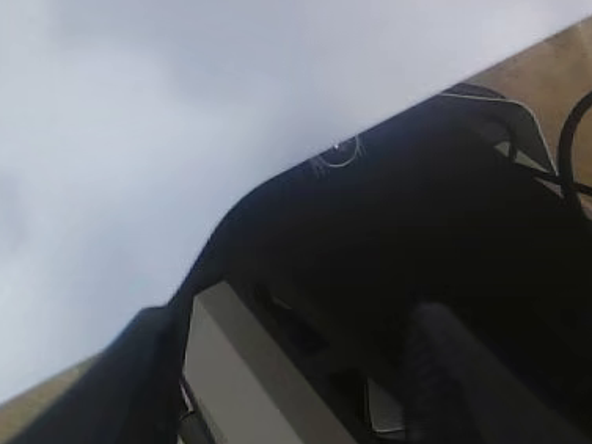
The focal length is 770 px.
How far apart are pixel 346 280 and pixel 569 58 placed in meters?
0.556

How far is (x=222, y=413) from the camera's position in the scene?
0.642 m

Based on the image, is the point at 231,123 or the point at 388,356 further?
the point at 388,356

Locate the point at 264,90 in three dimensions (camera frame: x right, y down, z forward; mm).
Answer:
(-10, -41, 237)

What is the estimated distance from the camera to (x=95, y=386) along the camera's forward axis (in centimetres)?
9.4

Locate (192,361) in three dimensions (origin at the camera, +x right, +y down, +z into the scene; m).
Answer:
(-0.096, 0.129, 0.728)

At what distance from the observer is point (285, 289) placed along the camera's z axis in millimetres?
658

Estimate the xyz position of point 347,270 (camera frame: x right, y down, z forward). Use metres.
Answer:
(0.042, 0.039, 0.633)

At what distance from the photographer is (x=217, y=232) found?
238 millimetres

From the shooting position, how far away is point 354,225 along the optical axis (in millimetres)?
679

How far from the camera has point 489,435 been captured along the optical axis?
84 mm

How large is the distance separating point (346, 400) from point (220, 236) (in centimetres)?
33.1

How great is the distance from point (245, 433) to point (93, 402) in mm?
525

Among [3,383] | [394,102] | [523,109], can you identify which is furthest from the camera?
[523,109]

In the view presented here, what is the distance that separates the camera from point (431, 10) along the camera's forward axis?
24.8 cm

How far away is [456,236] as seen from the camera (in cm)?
60.8

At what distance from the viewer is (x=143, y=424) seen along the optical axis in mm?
95

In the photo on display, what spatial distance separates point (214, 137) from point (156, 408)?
142 mm

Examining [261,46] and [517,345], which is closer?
[261,46]

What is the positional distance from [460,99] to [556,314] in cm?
39.4

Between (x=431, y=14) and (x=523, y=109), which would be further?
(x=523, y=109)

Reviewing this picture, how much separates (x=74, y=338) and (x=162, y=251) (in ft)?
0.115

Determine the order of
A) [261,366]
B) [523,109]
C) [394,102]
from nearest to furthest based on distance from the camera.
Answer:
[394,102] → [261,366] → [523,109]
